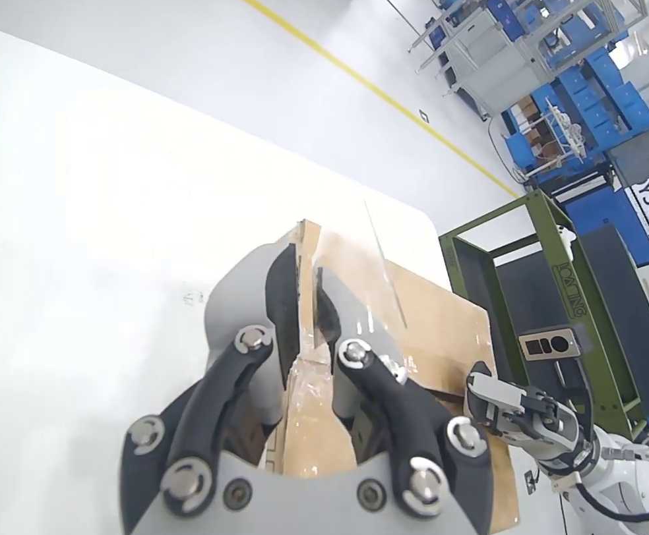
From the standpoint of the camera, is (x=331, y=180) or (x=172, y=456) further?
(x=331, y=180)

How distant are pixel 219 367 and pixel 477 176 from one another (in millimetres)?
3769

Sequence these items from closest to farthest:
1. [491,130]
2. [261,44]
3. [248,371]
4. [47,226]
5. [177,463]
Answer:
1. [177,463]
2. [248,371]
3. [47,226]
4. [261,44]
5. [491,130]

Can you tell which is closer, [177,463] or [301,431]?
[177,463]

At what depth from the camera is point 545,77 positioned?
3.777 metres

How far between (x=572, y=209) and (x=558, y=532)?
4091 mm

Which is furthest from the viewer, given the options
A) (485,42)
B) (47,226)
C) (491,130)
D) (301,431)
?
(491,130)

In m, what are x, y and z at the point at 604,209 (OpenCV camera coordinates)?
(3.759, -0.785, 4.224)

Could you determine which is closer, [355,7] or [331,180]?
[331,180]

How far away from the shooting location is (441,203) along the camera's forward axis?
247.2cm

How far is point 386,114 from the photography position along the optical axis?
239.9cm

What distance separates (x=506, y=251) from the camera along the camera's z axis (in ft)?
4.471

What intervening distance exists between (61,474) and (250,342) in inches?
10.27

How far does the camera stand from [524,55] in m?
3.490

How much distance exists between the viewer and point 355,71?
2320 millimetres

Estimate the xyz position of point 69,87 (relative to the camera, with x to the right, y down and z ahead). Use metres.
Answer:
(-0.273, -0.194, 0.310)

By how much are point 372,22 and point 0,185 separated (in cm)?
359.7

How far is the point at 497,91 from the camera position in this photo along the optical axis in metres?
3.934

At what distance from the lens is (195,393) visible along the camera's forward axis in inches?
3.01

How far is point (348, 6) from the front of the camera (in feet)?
8.888

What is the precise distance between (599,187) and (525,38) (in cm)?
227.7

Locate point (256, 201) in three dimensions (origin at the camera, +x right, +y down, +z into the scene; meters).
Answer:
(-0.090, -0.088, 0.415)

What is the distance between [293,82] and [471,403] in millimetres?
1886
